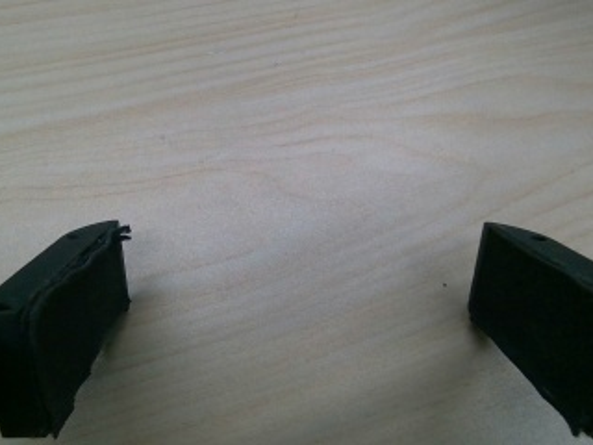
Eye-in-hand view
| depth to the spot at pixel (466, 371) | 96 mm |
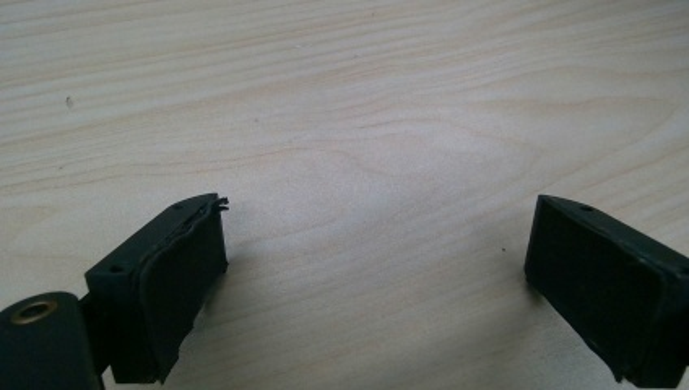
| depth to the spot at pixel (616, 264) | 61 mm |
